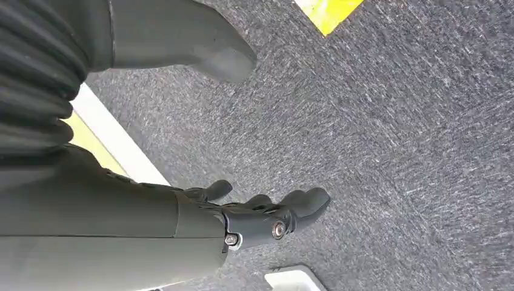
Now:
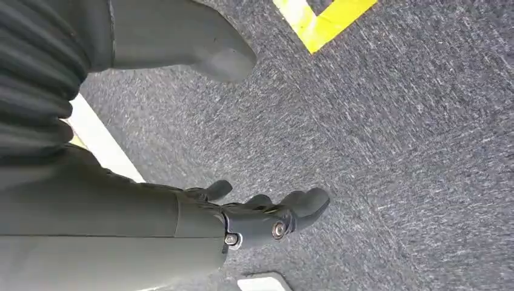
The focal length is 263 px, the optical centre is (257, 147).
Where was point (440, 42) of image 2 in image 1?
[466, 7]
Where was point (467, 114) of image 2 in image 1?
[502, 83]
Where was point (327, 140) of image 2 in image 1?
[347, 125]
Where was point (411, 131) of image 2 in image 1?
[439, 108]
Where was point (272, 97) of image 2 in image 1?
[287, 86]
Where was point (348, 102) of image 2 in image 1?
[367, 83]
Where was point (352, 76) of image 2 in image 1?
[370, 55]
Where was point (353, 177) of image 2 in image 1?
[378, 161]
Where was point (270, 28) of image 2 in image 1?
[280, 14]
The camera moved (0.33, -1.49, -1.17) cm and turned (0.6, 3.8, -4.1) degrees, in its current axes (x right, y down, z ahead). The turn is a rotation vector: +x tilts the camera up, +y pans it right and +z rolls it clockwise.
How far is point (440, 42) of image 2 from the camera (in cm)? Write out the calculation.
Match in image 1: (466, 7)
Lens distortion: small
Without the rotation = (466, 7) rotated by (-0.6, -3.8, 4.1) degrees = (447, 31)
Shift in y = 31 − 42 = -11 px
Pixels from centre = 31 − 147 = -116 px
Depth = (focal length × move down − pixels from centre × move ahead) ÷ shift = (263 × (-1.49) − (-116) × (-1.17)) ÷ (-11) = (-391.87 − 135.72) ÷ (-11) = -527.59 ÷ (-11) = 48.0 cm
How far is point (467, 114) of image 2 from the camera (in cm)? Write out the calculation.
Match in image 1: (502, 83)
Lens distortion: small
Without the rotation = (502, 83) rotated by (-0.6, -3.8, 4.1) degrees = (474, 105)
Shift in y = 105 − 114 = -9 px, too small to triangulate
Estimated depth ≈ 50.3 cm
